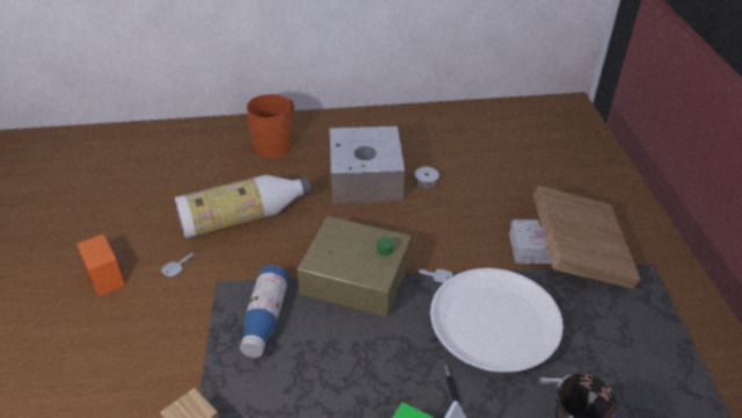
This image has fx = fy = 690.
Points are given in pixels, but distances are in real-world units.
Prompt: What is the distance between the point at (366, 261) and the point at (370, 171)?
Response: 0.193 meters

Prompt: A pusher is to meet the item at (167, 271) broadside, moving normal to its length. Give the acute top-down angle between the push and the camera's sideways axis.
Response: 37 deg

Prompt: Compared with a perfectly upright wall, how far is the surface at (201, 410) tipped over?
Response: 90 deg

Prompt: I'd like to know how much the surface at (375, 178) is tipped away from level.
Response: 90 deg

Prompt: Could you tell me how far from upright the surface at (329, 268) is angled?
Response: 90 deg

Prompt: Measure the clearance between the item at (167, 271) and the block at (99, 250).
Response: 0.056 meters

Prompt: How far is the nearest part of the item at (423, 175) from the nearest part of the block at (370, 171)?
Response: 0.025 meters

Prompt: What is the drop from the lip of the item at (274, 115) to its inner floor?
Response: 0.081 meters

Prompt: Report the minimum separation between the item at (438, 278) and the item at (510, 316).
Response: 0.012 meters

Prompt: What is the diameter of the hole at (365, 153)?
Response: 0.039 meters

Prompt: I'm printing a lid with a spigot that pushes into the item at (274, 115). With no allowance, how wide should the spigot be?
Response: 0.075 meters

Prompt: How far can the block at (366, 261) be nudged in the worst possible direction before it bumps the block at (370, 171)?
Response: 0.091 meters

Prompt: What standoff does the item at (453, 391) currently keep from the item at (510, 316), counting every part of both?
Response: 0.016 meters

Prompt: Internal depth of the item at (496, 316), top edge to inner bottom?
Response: 0.016 meters

